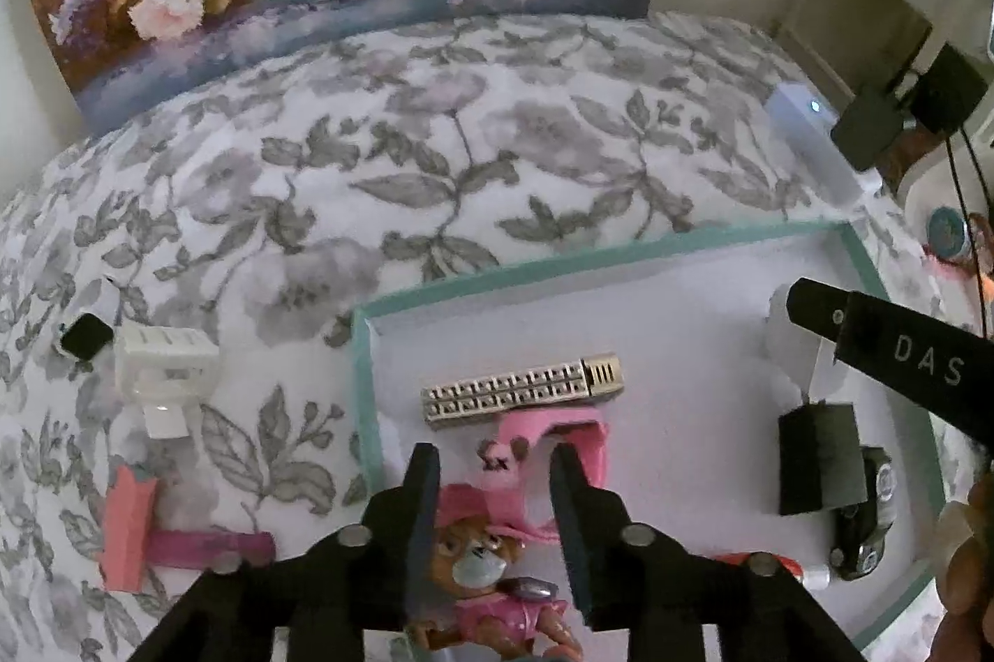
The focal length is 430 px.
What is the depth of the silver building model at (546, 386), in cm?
16.9
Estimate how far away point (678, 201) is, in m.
0.224
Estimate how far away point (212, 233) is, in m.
0.215
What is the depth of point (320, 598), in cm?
6.2
